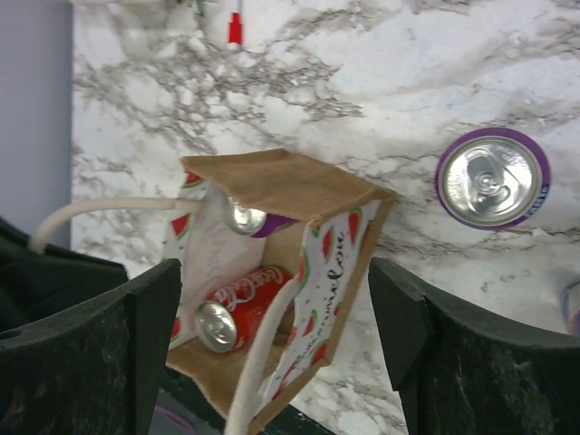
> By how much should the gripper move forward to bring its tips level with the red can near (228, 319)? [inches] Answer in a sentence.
The gripper's remaining advance to be level with the red can near (228, 319) is 2.5 in.
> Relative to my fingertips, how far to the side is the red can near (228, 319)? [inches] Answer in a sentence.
Relative to the jaws, the side-to-side position of the red can near (228, 319) is 2.1 in left.
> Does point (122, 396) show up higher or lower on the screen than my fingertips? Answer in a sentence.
Point (122, 396) is lower in the photo.
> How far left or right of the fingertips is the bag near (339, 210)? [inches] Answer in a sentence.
The off-center distance of the bag from the gripper centerline is 1.8 in right.
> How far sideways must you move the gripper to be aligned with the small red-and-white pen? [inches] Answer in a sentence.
The side offset from the fingertips to the small red-and-white pen works out to 2.2 in left.
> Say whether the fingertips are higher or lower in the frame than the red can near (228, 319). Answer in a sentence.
The fingertips are higher in the frame.
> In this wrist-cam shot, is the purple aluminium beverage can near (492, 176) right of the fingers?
yes
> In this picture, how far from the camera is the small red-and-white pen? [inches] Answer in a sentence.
Relative to the camera, the small red-and-white pen sits at a depth of 16.5 in.
